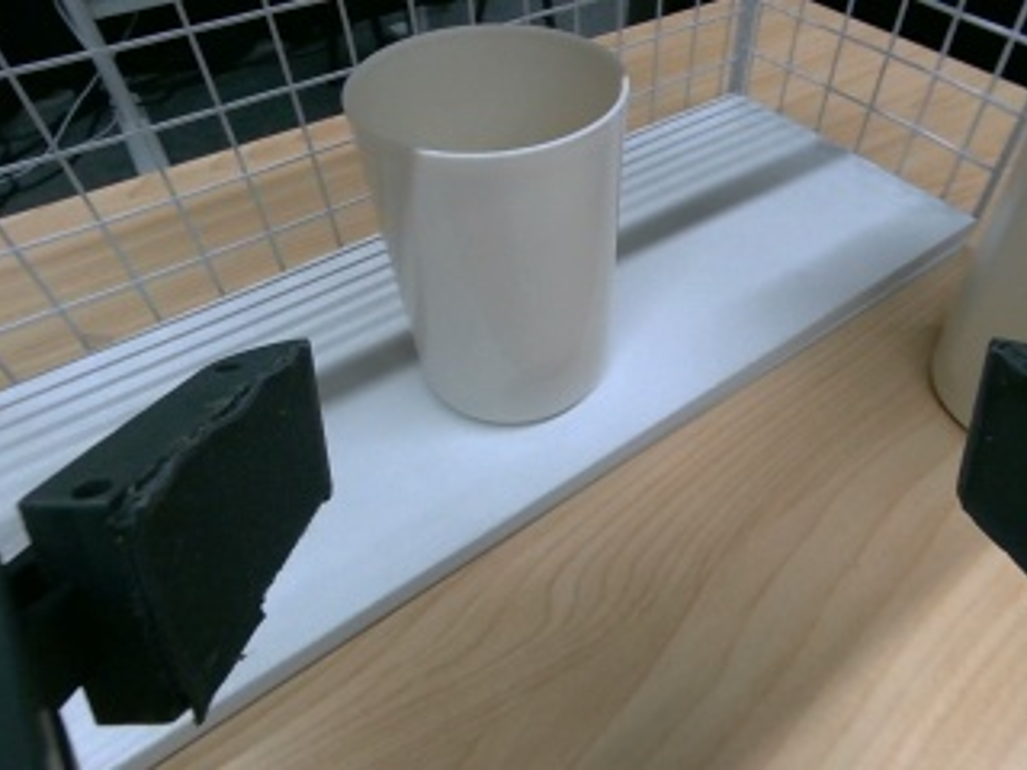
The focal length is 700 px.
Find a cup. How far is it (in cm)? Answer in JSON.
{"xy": [483, 104], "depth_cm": 20.9}
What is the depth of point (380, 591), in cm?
19.4
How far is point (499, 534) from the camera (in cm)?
21.2
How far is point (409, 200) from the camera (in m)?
0.166
